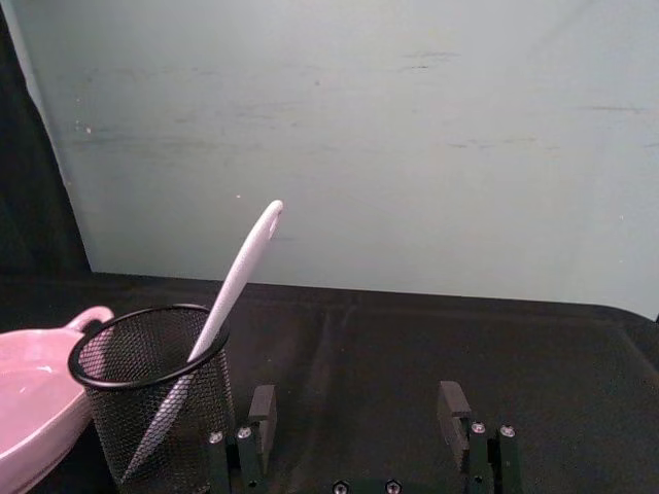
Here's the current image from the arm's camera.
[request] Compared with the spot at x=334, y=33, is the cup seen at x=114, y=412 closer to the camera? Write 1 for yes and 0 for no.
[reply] 1
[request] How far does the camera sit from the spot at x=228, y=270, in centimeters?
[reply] 91.2
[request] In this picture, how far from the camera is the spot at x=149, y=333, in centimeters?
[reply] 28.8
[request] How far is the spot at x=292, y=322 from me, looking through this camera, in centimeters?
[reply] 44.9
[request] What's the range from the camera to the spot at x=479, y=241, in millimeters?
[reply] 773
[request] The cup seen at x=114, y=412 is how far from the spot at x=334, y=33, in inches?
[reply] 26.3
